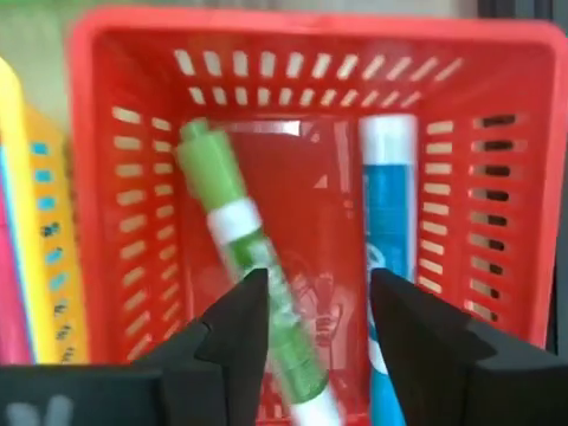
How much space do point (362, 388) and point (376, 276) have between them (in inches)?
3.04

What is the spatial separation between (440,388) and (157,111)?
0.340 feet

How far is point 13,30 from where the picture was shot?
128 millimetres

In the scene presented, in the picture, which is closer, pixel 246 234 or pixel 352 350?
pixel 246 234

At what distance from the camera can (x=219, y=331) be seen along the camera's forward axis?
0.225 feet

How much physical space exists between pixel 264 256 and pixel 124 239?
48 millimetres

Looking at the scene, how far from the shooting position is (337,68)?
0.336 ft

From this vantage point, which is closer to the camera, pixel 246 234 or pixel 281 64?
pixel 281 64

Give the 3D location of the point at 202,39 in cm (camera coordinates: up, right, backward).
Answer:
(3.9, -1.8, -8.6)

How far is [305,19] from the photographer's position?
0.084 metres

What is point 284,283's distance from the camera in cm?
14.0

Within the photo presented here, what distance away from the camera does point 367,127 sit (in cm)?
13.0

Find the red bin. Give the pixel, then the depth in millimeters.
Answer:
(518,141), 102 millimeters

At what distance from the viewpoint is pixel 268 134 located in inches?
5.46

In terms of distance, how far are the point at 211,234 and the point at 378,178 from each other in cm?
6.3

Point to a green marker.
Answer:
[252,266]

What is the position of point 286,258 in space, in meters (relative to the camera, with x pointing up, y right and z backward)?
(-0.017, 0.001, -0.146)

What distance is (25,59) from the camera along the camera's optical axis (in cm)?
12.9
